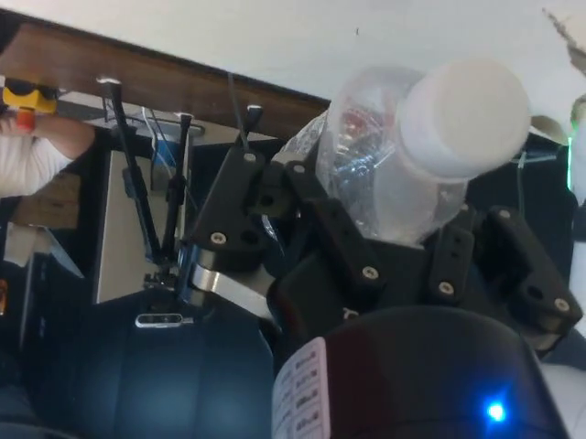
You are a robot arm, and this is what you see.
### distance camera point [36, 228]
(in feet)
approximately 10.4 ft

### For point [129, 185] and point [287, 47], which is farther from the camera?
point [129, 185]

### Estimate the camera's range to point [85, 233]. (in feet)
approximately 11.2 ft

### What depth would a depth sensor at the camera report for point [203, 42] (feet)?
approximately 1.9 ft

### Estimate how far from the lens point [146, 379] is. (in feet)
approximately 7.2 ft

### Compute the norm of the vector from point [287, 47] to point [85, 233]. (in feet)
approximately 10.3 ft

